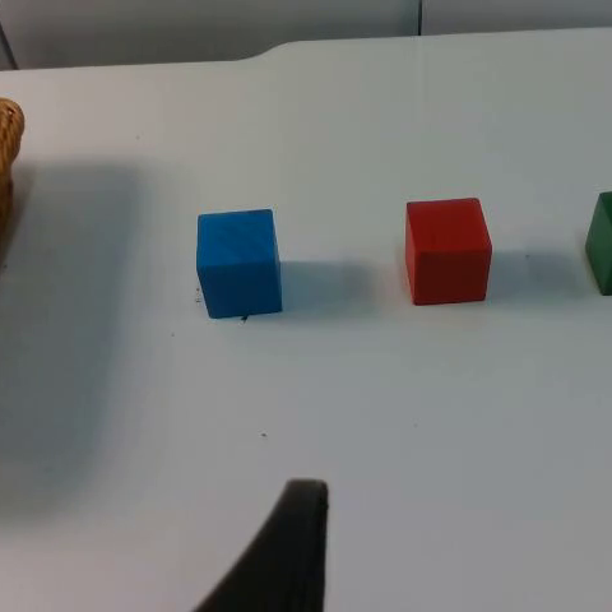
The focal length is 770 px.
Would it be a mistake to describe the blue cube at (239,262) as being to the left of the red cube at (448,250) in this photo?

no

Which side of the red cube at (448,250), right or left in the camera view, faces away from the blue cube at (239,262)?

right

